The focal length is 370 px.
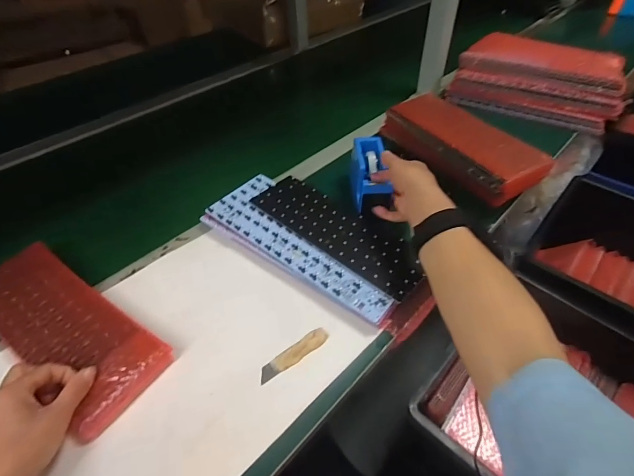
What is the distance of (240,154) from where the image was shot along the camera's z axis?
96.8 cm

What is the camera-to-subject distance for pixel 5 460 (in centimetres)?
30.5

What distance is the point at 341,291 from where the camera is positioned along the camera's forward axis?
457mm

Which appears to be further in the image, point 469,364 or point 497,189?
point 497,189

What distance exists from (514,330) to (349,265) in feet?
0.722

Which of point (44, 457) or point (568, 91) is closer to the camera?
point (44, 457)

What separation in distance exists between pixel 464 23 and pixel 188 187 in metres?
1.300

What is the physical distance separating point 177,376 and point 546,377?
1.193 feet

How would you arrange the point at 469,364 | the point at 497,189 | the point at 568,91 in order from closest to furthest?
the point at 469,364, the point at 497,189, the point at 568,91

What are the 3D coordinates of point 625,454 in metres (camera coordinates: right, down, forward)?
(0.172, 0.121, 0.206)

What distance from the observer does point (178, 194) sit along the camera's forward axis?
837 millimetres

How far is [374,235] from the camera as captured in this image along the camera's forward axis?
0.520 meters

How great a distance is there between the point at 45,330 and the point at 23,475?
0.162 meters

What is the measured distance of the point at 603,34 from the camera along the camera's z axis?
4.617 feet

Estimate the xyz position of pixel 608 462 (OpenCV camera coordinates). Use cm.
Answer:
(16.0, 12.3, 20.2)

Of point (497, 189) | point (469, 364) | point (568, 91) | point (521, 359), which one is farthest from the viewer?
point (568, 91)

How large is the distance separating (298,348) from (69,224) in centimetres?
51.0

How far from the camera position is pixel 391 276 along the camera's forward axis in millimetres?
467

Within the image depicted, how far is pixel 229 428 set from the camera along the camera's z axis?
0.430 meters

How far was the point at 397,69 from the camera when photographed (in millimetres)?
984

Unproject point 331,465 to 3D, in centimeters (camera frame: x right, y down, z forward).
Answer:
(2.5, 39.6, 64.3)

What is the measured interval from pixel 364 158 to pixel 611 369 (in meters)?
0.685
